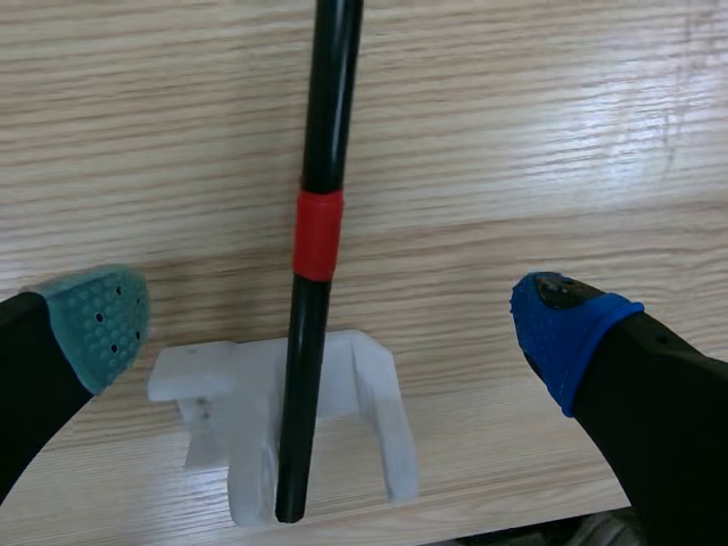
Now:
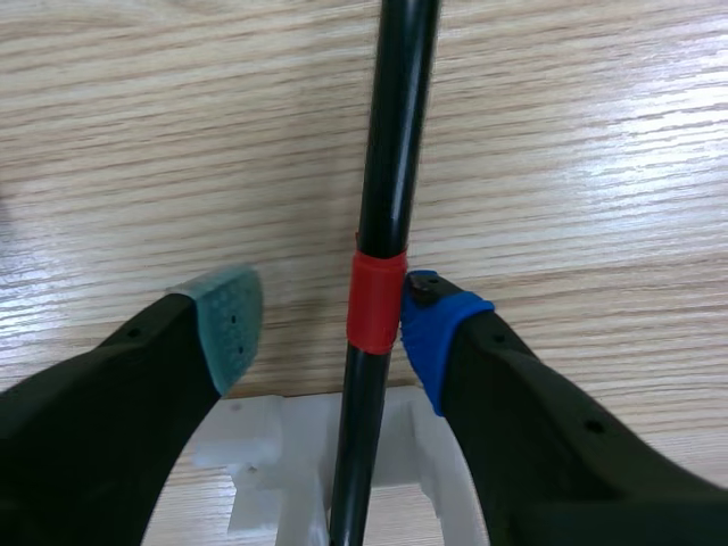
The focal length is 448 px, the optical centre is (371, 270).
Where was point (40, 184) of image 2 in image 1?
[1, 135]
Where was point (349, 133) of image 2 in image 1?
[293, 96]
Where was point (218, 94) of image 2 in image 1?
[176, 57]
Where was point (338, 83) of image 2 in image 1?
[282, 51]
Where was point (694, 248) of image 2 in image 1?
[580, 203]
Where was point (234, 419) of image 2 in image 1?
[189, 361]
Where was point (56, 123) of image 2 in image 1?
[19, 76]
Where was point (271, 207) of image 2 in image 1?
[223, 161]
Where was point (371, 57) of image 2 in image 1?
[310, 30]
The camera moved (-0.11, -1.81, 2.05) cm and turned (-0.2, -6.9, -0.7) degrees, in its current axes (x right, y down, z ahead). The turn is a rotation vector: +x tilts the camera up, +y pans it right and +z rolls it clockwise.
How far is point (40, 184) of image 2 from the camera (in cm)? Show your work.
Match in image 1: (1, 135)
Lens distortion: small
With the camera's turn undone = (1, 135) rotated by (0.2, 6.9, 0.7) degrees = (85, 141)
Parallax in x = 85 − 40 = 45 px
Pixels from centre = 85 − 371 = -286 px
Depth = (focal length × move right − pixels from centre × move ahead) / parallax = (448 × (-0.11) − (-286) × 2.05) / 45 = (-49.28 − (-586.3)) / 45 = 537.02 / 45 = 11.9 cm
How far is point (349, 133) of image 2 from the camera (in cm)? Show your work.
Match in image 1: (293, 96)
Lens distortion: small
With the camera's turn undone = (293, 96) rotated by (0.2, 6.9, 0.7) degrees = (350, 96)
Parallax in y = 96 − 133 = -37 px
Pixels from centre = 96 − 270 = -174 px
Depth = (focal length × move down − pixels from centre × move ahead) / parallax = (448 × (-1.81) − (-174) × 2.05) / (-37) = (-810.88 − (-356.7)) / (-37) = -454.18 / (-37) = 12.3 cm
